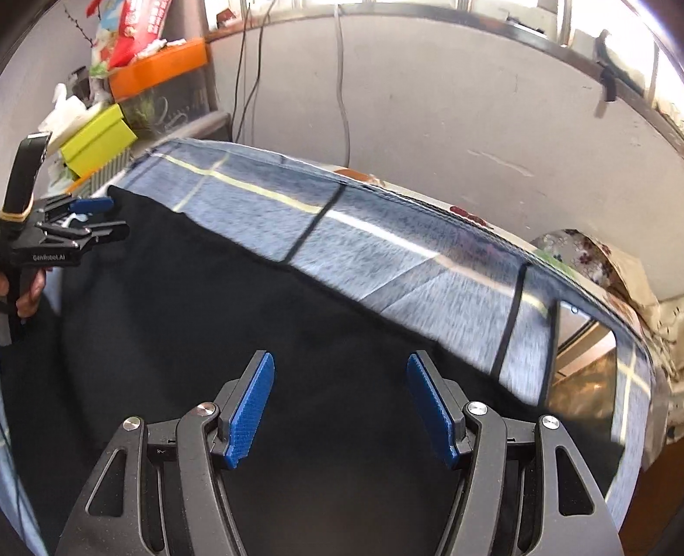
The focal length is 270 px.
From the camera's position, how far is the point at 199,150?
308 millimetres

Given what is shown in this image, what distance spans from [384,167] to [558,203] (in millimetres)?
295

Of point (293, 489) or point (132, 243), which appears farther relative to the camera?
point (132, 243)

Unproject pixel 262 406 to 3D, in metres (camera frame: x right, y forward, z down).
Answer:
(-0.033, 0.099, 0.053)

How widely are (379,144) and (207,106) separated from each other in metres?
0.452

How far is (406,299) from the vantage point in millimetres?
169

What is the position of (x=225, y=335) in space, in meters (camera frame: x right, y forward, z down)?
(-0.073, 0.156, 0.036)

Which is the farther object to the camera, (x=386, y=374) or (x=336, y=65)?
(x=336, y=65)

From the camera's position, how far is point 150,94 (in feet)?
1.182

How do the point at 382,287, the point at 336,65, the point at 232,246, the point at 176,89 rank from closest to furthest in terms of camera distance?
the point at 382,287, the point at 232,246, the point at 336,65, the point at 176,89

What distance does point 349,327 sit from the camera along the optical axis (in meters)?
0.156

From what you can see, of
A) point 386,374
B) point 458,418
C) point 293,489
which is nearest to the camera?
point 458,418

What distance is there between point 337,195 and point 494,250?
133mm

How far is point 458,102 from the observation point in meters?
0.285

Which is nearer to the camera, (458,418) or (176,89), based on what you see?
(458,418)

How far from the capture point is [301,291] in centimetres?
17.1

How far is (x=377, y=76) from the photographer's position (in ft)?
1.046

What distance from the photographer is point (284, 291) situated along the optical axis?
6.78 inches

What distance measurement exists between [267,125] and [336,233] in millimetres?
450

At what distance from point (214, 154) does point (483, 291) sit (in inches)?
13.02

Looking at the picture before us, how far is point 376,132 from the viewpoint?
0.392m

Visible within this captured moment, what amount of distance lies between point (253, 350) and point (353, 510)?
0.105 m

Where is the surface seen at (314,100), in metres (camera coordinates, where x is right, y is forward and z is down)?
(-0.048, 0.404, -0.317)
